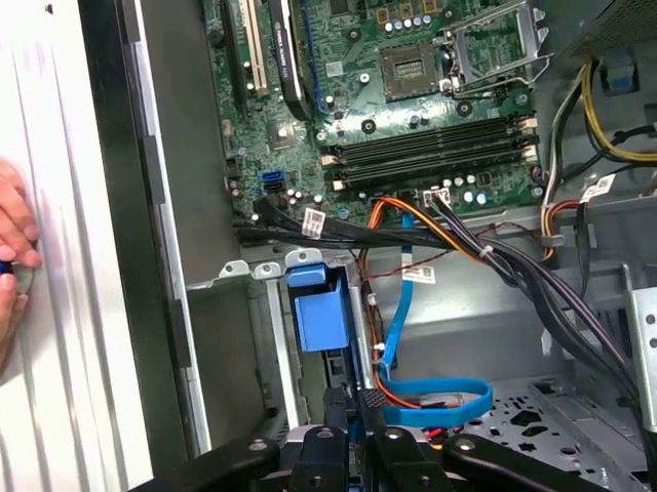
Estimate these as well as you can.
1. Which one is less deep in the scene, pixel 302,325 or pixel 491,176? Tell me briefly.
pixel 302,325
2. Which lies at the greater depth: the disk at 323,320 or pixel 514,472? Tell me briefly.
Farther: the disk at 323,320
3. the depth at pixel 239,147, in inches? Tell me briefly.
That's 13.3 inches.
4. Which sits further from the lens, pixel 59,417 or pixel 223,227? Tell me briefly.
Pixel 59,417 sits farther back.
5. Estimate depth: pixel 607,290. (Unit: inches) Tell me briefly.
Approximately 11.6 inches.
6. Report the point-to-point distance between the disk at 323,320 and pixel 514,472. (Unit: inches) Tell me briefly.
Looks like 4.2 inches.
